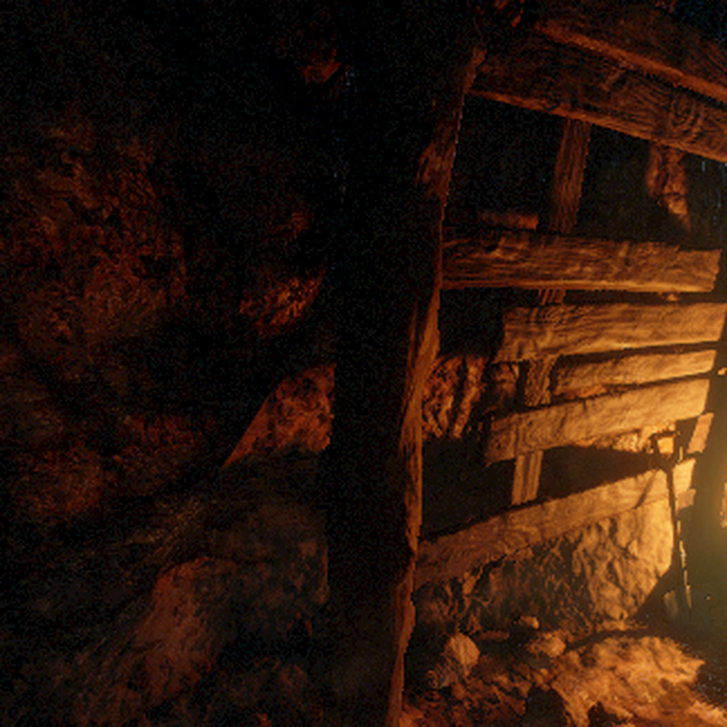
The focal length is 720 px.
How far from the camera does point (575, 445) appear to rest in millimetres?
4301

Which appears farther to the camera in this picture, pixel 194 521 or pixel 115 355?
pixel 194 521

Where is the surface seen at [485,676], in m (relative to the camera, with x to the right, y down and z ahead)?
(0.69, 1.76, 3.77)

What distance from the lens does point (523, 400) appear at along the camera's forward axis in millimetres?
3407

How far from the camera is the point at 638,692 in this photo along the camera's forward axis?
11.8ft

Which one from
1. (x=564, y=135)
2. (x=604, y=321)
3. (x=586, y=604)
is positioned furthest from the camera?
(x=586, y=604)

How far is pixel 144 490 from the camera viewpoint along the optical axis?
2950 millimetres

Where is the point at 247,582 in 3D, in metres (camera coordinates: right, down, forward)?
(-0.59, 1.15, 3.69)

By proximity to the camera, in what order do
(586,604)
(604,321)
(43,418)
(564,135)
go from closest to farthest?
(43,418) < (564,135) < (604,321) < (586,604)

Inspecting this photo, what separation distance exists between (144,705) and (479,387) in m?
2.36

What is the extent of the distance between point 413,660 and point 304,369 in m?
1.73

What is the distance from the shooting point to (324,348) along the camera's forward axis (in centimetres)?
332

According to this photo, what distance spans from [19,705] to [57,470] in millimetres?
1151

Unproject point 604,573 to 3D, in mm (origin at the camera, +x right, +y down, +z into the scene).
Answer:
(1529, 1329, 4262)

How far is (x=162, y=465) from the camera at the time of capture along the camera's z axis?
293 cm

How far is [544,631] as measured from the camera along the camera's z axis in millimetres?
4008

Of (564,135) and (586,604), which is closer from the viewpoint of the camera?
(564,135)

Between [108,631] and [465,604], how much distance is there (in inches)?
78.8

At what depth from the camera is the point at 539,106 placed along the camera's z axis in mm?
2982

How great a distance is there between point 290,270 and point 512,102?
1083 mm

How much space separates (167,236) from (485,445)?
1.58 m

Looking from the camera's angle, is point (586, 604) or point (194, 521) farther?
point (586, 604)

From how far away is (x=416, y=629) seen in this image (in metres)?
4.04
